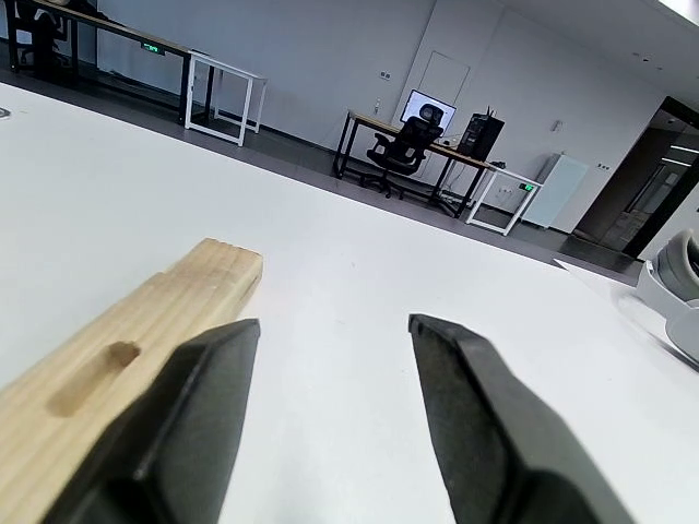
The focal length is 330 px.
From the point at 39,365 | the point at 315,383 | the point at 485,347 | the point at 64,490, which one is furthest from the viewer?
the point at 315,383

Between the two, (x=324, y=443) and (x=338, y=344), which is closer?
(x=324, y=443)

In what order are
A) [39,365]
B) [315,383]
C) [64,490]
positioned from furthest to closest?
[315,383] → [39,365] → [64,490]

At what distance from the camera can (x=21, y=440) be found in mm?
77

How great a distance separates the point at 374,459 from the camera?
0.416 ft

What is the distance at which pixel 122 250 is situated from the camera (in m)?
0.18

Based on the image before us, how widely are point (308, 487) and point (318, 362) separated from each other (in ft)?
0.19

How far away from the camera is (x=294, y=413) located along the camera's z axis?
0.436 ft

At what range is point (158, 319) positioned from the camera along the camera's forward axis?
0.13 meters

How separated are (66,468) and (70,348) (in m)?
0.04

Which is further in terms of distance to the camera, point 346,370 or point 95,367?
point 346,370

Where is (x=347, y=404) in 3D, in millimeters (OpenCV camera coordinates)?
(1, 51, 144)

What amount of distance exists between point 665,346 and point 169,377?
0.42 metres

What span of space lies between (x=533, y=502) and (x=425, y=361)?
0.04 m

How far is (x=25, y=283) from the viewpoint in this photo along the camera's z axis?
0.14 meters

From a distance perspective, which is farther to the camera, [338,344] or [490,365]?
[338,344]

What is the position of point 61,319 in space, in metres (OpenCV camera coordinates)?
(-0.115, 0.013, 0.134)

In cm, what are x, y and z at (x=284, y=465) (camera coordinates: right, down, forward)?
(-2.1, 6.1, 11.4)

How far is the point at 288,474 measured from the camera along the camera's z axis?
0.367 ft

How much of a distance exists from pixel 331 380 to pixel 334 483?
0.147 feet

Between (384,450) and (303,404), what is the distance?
37 millimetres

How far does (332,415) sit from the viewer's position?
137 mm

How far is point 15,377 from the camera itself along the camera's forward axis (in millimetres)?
105
